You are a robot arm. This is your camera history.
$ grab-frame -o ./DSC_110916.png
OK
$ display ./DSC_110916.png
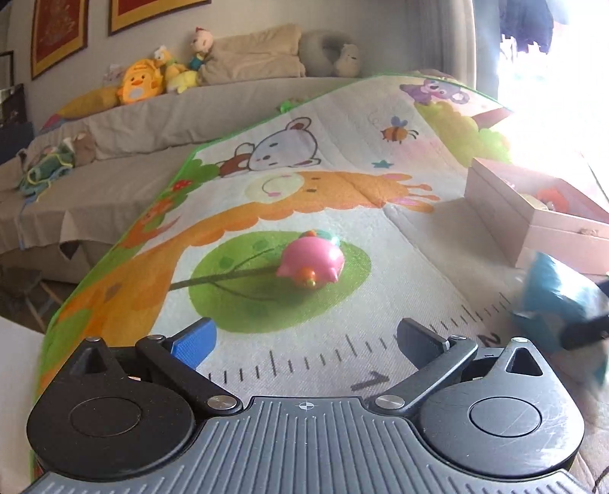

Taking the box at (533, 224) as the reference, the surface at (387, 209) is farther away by 14cm.
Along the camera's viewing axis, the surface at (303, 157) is 63cm out.
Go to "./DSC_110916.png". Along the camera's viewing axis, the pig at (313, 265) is 21cm out.
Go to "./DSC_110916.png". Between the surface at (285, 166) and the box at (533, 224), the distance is 50cm.
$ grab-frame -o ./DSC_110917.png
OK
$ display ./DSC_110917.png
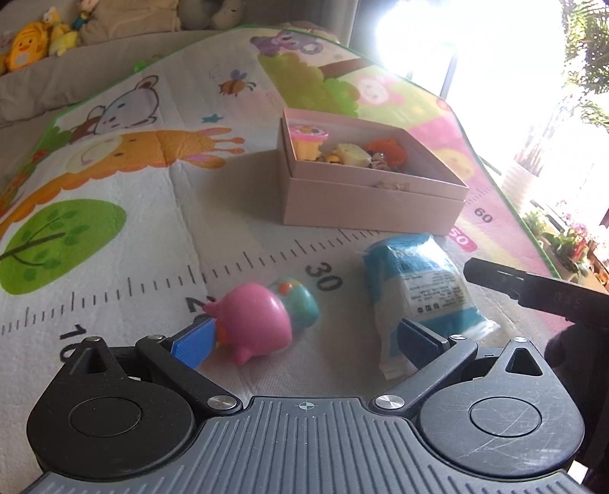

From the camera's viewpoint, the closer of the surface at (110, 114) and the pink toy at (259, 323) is the pink toy at (259, 323).
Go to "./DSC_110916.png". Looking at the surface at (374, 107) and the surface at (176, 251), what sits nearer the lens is the surface at (176, 251).
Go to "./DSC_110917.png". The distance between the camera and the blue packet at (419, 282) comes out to 18cm.
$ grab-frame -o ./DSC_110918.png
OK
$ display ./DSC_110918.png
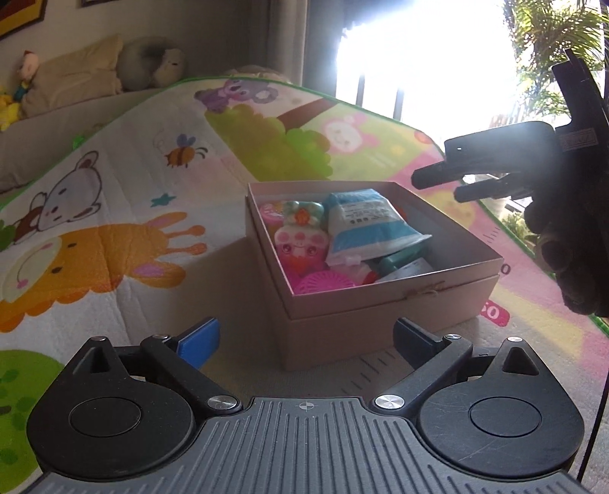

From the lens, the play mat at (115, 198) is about 44cm away.
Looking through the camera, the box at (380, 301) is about 18cm away.
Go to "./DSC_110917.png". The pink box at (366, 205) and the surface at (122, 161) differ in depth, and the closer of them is the pink box at (366, 205).
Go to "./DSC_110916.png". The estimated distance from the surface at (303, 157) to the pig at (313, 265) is 48cm.
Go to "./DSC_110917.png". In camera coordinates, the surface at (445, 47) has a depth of 214cm.
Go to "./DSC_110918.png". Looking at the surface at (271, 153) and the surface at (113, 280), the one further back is the surface at (271, 153).
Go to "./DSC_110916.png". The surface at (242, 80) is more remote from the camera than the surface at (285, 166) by 47cm.
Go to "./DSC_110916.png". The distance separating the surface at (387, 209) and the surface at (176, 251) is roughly 26cm.
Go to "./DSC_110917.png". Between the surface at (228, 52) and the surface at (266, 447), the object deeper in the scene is the surface at (228, 52).
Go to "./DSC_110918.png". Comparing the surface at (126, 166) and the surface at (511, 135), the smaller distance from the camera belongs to the surface at (511, 135).
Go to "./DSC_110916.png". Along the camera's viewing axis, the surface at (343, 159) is 60cm out.
